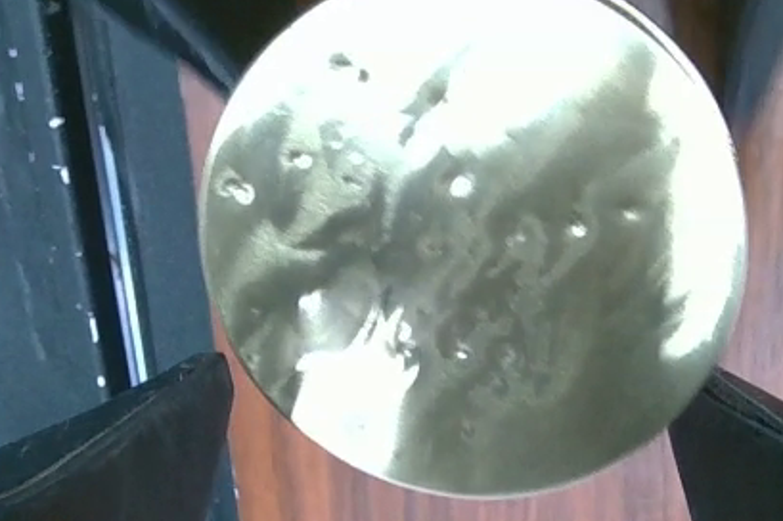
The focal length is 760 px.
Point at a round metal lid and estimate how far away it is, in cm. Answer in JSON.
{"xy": [475, 209], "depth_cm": 10.7}
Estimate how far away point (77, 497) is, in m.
0.09
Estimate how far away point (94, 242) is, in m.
0.20
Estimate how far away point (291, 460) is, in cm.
21.4
